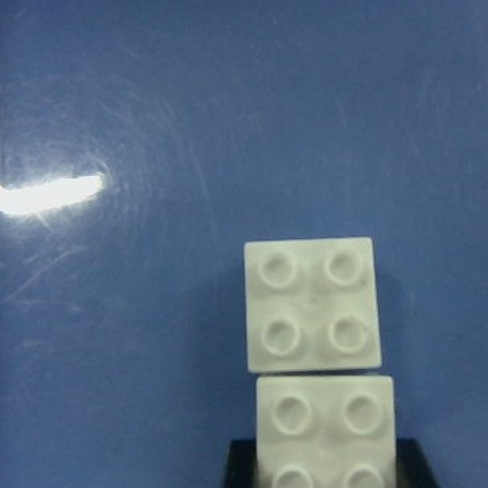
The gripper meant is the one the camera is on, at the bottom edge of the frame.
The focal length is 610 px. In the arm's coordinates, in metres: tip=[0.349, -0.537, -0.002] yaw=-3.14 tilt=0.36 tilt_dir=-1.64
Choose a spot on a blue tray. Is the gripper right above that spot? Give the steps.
Blue tray: at (85, 117)
Going straight down, the gripper lands at: (324, 482)
Gap right in the image: about -0.067 m
Gap up in the image: about 0.103 m
Image right, in the arm's axes = (cos(yaw), sin(yaw)) = (cos(-3.14), sin(-3.14)) = (-1.000, -0.002)
Image up, in the arm's axes = (-sin(yaw), cos(yaw)) = (0.002, -1.000)
Move = gap right * image right + gap up * image up = -0.067 * (-1.000, -0.002) + 0.103 * (0.002, -1.000) = (0.067, -0.103) m
Target = tip + move = (0.349, -0.537) + (0.067, -0.103) = (0.416, -0.640) m
Distance to move = sqrt(0.067^2 + (-0.103)^2) = 0.123 m
Lined up (within 0.02 m)? 0.123 >= 0.02, so no
